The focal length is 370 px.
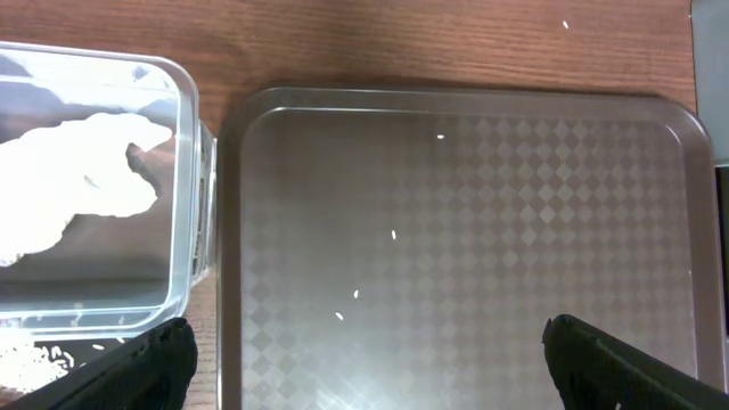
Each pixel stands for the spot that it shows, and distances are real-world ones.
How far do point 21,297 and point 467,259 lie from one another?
0.315 metres

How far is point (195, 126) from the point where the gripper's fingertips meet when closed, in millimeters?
135

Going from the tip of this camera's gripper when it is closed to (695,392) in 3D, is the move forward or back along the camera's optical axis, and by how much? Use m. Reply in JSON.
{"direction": "back", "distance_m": 0.036}

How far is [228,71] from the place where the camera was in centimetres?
27.7

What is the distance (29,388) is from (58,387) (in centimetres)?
26.6

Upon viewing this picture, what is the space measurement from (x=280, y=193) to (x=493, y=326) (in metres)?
0.198

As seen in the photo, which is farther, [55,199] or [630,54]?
[630,54]

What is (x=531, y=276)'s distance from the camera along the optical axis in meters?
0.302

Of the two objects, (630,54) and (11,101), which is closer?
(11,101)

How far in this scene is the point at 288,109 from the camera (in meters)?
0.280

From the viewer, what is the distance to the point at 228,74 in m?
0.277

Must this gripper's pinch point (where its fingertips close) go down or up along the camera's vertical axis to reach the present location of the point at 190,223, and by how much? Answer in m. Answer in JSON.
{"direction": "up", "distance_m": 0.025}

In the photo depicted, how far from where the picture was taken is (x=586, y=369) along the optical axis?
0.246 feet

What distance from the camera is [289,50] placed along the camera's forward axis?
0.936 feet

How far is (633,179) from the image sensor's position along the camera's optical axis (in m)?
0.321

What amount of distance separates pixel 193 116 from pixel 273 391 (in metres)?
0.201

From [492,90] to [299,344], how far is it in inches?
9.98

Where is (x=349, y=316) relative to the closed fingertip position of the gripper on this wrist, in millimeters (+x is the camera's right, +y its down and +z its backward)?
(-13, 49, -183)

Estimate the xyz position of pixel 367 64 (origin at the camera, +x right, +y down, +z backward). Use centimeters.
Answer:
(0.0, -11.3, -29.4)

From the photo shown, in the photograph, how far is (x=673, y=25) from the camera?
0.340 metres

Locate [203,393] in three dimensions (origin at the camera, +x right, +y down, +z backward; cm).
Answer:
(-11.7, 13.4, -26.1)

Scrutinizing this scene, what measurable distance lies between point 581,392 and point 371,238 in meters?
0.211

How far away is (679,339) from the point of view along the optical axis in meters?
0.319

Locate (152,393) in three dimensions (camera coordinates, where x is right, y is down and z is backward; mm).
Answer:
(-49, 43, -83)

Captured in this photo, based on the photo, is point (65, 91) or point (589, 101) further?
point (589, 101)
